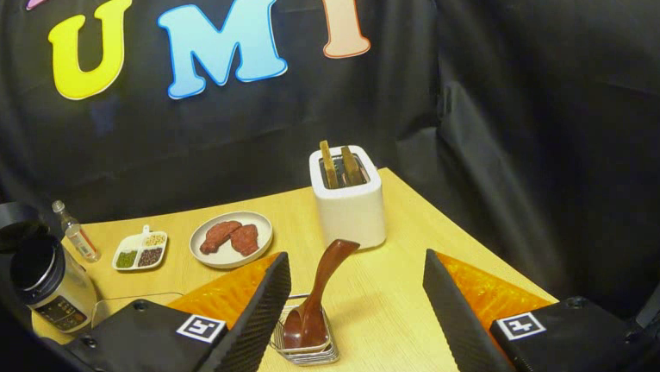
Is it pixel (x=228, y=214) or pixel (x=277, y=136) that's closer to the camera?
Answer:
It looks like pixel (x=228, y=214) is nearer.
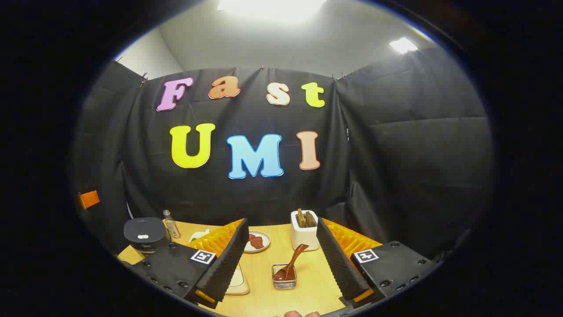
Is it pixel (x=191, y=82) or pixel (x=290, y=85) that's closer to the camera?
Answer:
It looks like pixel (x=191, y=82) is nearer.
